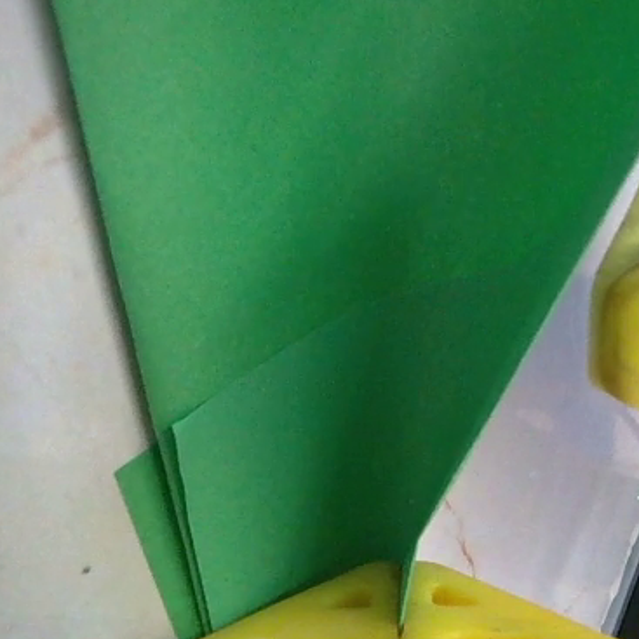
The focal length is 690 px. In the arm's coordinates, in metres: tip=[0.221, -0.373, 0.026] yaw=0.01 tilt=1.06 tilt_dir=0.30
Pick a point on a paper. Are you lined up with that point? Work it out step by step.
Paper: at (357, 188)
Where the gripper would land if lowered vertically: (345, 580)
Offset right in the image: about -0.012 m
Offset up in the image: about 0.054 m
Image right, in the arm's axes = (cos(yaw), sin(yaw)) = (cos(0.01), sin(0.01)) = (1.000, 0.010)
Image up, in the arm's axes = (-sin(yaw), cos(yaw)) = (-0.010, 1.000)
Move = offset right * image right + offset up * image up = -0.012 * (1.000, 0.010) + 0.054 * (-0.010, 1.000) = (-0.013, 0.054) m
Target = tip + move = (0.221, -0.373) + (-0.013, 0.054) = (0.208, -0.319) m
Distance to move = sqrt((-0.013)^2 + 0.054^2) = 0.056 m
Lined up (within 0.02 m)? 0.056 >= 0.02, so no
